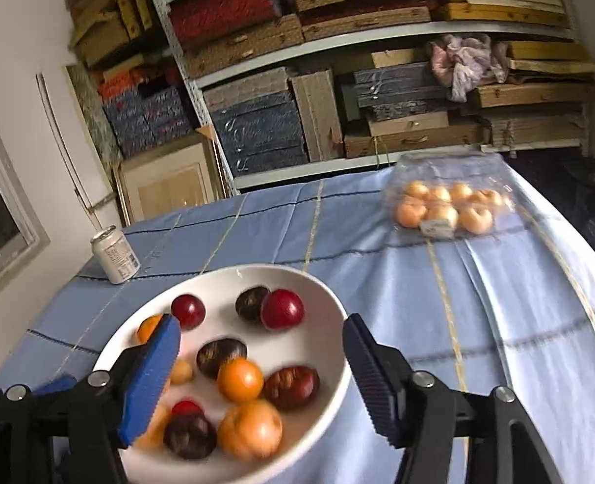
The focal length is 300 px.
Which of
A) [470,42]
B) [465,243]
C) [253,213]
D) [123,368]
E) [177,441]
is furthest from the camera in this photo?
[470,42]

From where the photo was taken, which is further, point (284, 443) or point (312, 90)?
point (312, 90)

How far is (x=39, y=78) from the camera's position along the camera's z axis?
0.936m

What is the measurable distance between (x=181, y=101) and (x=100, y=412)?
1531mm

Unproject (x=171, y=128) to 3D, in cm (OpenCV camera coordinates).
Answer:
(-63.1, -58.7, 137.5)

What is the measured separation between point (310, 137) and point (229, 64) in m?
0.480

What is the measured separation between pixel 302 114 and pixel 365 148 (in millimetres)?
308

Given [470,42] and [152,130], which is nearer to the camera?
[470,42]

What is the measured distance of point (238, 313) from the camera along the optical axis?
30.1 cm

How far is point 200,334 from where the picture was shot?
30.3 cm

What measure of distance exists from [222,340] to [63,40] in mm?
1927

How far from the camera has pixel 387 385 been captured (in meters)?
0.078

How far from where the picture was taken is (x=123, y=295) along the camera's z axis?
1.377ft

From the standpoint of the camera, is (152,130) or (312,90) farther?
(152,130)

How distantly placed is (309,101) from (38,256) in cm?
142.2

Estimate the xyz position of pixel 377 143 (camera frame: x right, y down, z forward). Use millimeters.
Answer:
(345, -411, 1192)

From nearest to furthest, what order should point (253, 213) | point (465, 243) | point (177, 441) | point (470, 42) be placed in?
point (177, 441)
point (465, 243)
point (253, 213)
point (470, 42)

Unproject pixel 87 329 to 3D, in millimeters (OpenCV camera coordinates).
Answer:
(-313, 135, 361)

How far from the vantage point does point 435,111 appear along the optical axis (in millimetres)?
1076

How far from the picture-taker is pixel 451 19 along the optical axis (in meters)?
0.823

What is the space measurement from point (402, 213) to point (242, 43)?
1076 mm

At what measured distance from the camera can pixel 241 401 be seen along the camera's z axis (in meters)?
0.201

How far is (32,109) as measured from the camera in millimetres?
938
